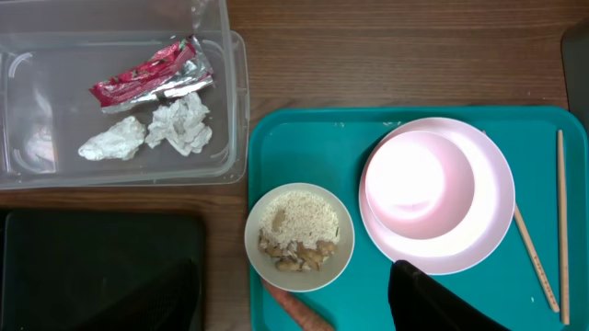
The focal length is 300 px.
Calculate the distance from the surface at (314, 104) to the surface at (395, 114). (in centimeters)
About 10.0 centimeters.
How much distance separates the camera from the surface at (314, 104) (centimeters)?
Roughly 37.5 centimeters.
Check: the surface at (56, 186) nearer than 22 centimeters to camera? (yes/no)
No.
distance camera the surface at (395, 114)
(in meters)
Its depth is about 0.367 meters.
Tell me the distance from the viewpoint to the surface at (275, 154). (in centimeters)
The surface at (275, 154) sits about 37.2 centimeters away.
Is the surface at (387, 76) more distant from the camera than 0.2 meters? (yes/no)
Yes.
